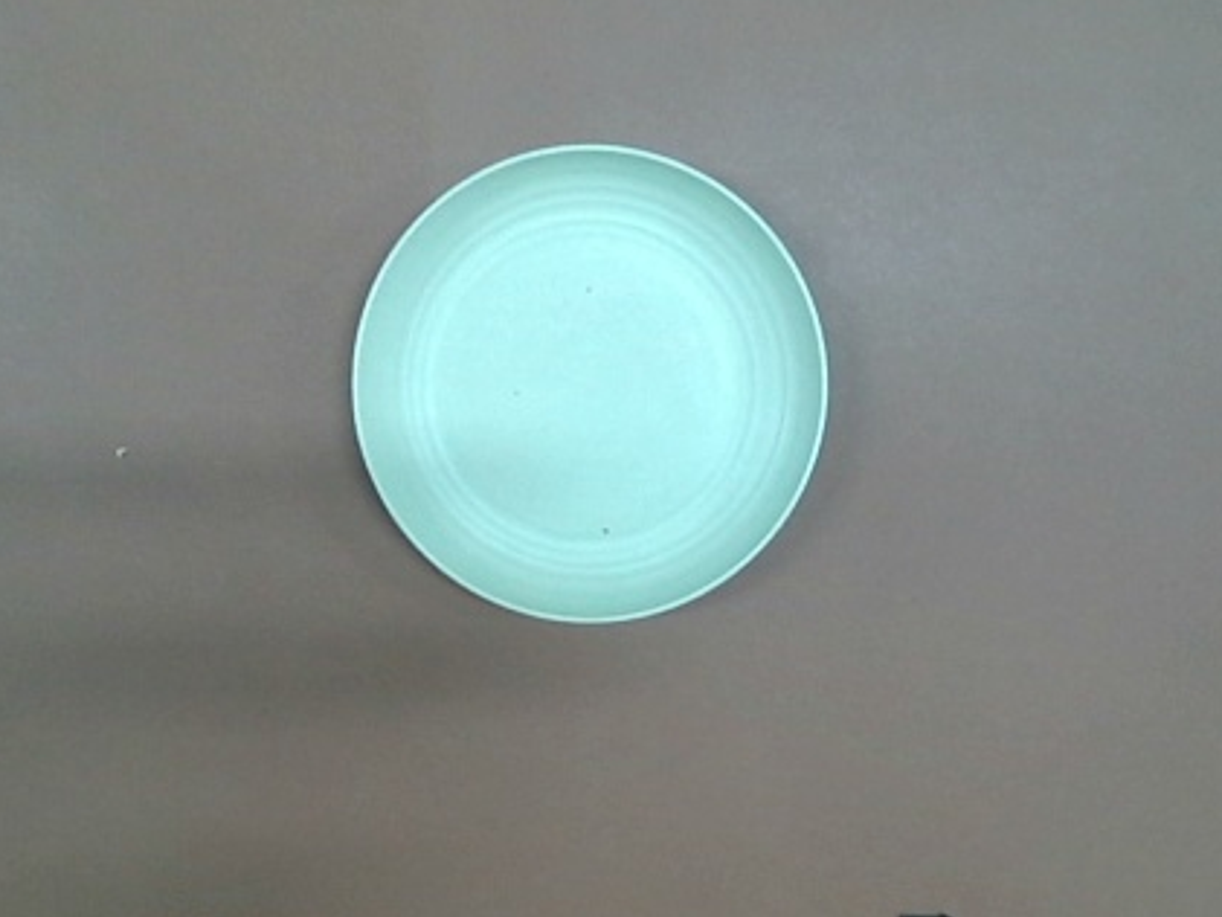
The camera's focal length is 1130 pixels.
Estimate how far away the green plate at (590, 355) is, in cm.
53.0
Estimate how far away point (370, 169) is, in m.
0.532
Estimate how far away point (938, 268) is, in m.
0.547
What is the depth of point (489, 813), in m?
0.586
